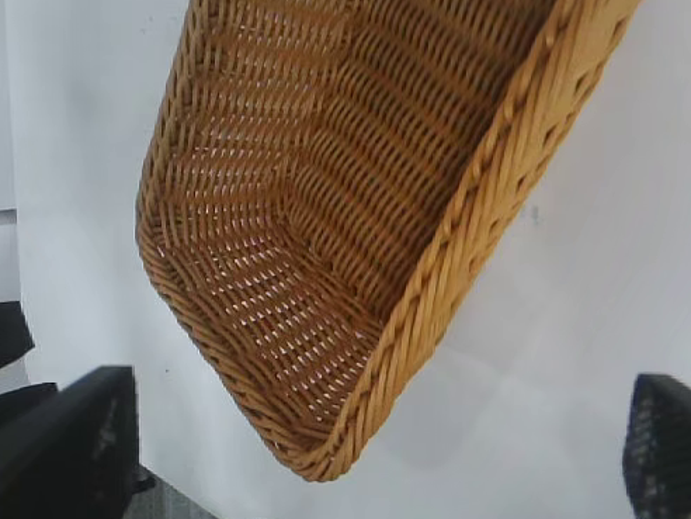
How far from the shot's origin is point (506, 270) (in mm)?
314

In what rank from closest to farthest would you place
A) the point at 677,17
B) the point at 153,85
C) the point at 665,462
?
the point at 665,462
the point at 677,17
the point at 153,85

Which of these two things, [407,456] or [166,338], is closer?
[407,456]

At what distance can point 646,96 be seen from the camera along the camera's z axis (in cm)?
26.5

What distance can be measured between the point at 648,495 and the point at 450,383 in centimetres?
23.2

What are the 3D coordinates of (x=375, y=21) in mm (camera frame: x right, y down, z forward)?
(15, -115, 346)

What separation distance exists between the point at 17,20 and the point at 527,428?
55.1 cm

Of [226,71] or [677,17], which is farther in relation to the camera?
[226,71]

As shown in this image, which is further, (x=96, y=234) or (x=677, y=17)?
(x=96, y=234)

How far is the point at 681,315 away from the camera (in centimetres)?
26.4

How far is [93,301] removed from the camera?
58.4 cm

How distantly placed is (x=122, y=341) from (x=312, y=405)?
28.1 centimetres

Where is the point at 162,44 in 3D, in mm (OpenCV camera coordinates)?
(-121, -143, 482)

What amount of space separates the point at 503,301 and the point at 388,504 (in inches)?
5.23

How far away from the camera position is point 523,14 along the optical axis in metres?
0.291

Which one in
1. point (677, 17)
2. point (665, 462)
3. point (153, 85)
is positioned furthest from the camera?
point (153, 85)

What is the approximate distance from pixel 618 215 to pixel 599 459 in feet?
0.326

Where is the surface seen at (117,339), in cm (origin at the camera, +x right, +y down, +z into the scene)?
(-17.3, 6.0, 56.3)

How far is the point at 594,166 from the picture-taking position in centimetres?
28.1

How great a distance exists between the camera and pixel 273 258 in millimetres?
386

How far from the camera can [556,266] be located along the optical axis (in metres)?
0.297

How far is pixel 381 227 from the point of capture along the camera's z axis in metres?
0.357

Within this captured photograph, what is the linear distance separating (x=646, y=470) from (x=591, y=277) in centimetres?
18.5
